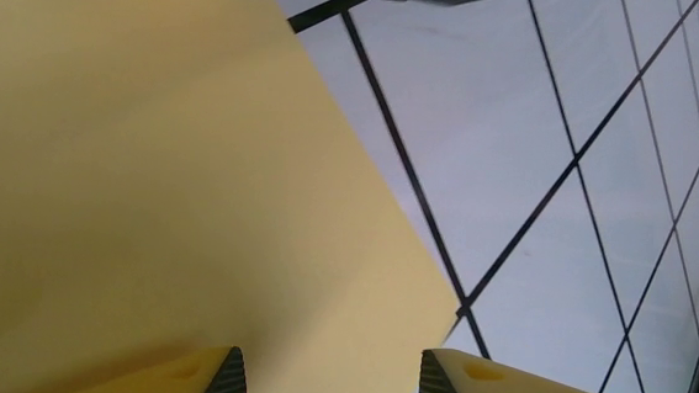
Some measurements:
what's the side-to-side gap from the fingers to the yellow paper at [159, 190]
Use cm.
3.4 left
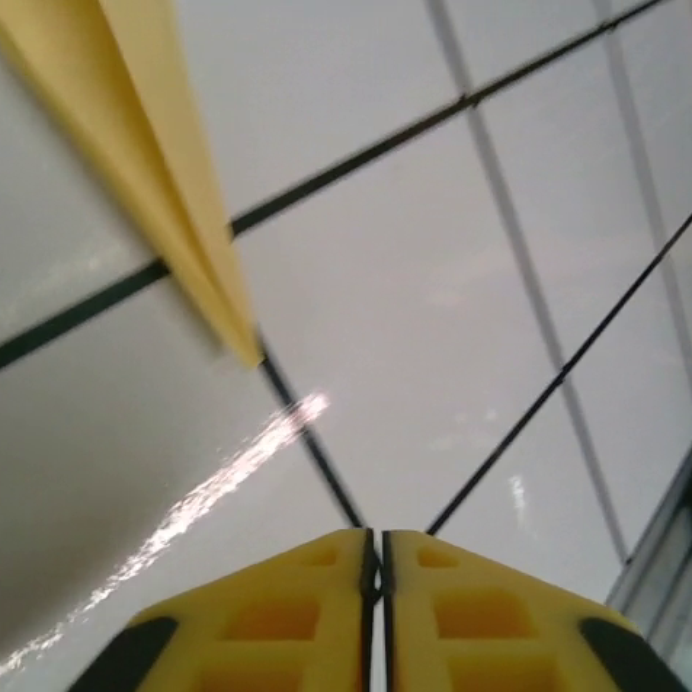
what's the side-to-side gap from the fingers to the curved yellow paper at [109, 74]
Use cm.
5.1 left
